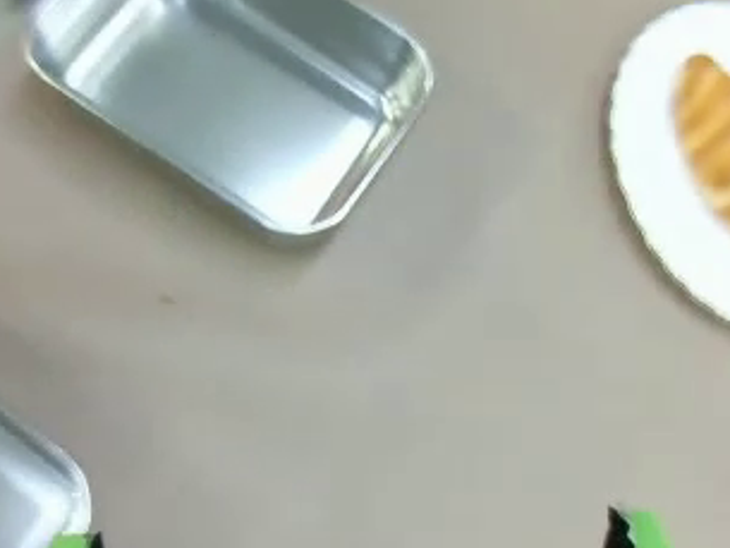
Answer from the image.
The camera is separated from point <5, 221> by 421 millimetres.
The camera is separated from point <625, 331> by 469 millimetres.
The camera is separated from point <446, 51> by 494 millimetres.
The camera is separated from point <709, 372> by 472 millimetres.
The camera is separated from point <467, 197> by 472 millimetres.
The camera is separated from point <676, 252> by 473 millimetres.
